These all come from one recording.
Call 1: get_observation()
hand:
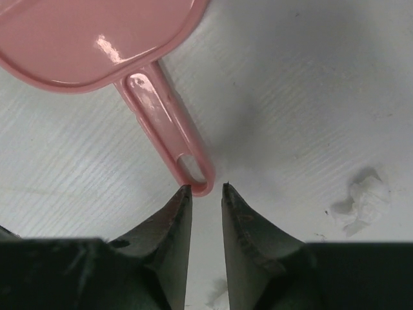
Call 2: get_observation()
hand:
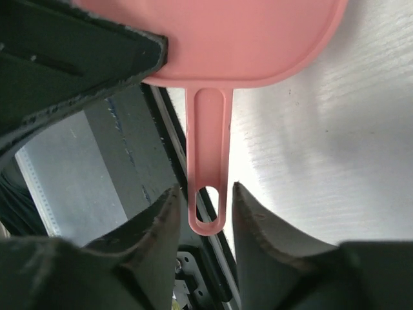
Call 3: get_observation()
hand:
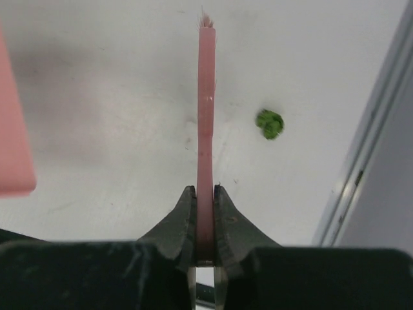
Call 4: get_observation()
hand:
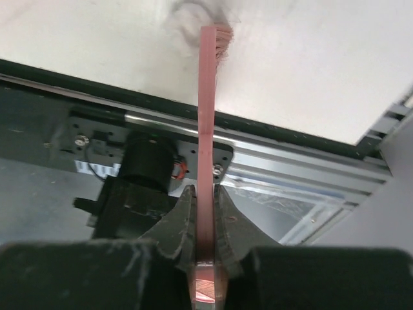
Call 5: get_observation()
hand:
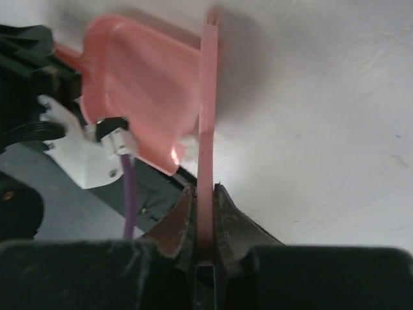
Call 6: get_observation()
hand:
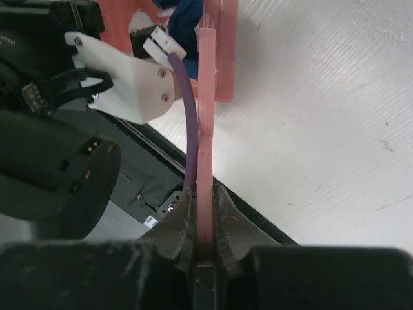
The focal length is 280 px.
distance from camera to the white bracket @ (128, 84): 19 cm
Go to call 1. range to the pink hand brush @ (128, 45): 13 cm
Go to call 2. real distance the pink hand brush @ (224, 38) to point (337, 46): 7 cm
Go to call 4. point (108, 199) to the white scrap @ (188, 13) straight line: 17 cm
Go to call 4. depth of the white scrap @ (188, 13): 23 cm
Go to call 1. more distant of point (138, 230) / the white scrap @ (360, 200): the white scrap @ (360, 200)
